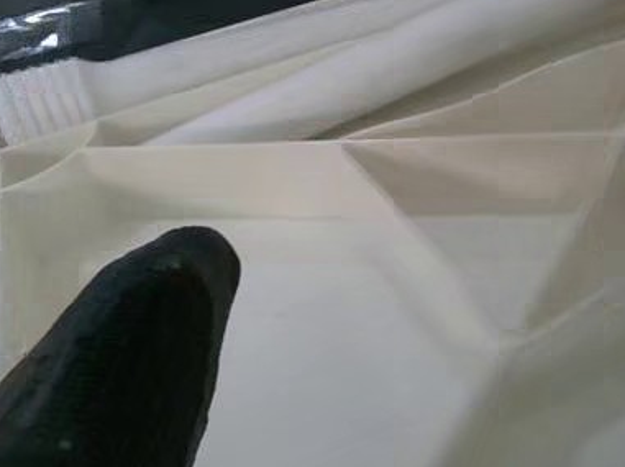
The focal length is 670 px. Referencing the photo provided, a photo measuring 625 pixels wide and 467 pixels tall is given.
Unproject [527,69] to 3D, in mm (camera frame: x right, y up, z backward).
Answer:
(95, 72, -281)

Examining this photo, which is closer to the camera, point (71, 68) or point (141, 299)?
point (141, 299)

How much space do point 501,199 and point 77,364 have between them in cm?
16.8

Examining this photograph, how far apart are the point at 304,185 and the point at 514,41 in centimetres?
11.6

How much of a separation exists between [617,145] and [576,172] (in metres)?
0.016

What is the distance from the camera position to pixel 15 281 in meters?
0.236

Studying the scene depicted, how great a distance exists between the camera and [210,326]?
91 mm

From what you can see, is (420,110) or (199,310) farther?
(420,110)

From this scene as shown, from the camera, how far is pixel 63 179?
0.263 m

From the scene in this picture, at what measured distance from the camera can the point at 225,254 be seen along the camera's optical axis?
0.335 ft

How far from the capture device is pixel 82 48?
0.423 meters

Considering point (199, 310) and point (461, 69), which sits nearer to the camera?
point (199, 310)

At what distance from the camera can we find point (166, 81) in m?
0.285

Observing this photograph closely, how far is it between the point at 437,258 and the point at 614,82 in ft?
0.398

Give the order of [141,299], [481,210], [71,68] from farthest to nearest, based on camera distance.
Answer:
[71,68] → [481,210] → [141,299]

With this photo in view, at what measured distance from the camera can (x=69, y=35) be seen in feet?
1.461

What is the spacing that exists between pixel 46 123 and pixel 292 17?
116 millimetres

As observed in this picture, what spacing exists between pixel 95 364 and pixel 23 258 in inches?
7.36

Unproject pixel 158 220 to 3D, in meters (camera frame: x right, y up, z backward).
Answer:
(-0.055, 0.005, -0.251)

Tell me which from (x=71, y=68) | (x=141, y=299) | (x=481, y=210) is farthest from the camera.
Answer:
(x=71, y=68)

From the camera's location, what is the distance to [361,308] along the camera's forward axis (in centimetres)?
18.8

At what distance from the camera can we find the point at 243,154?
23.9cm

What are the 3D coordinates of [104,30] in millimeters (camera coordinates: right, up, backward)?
(-134, 132, -439)
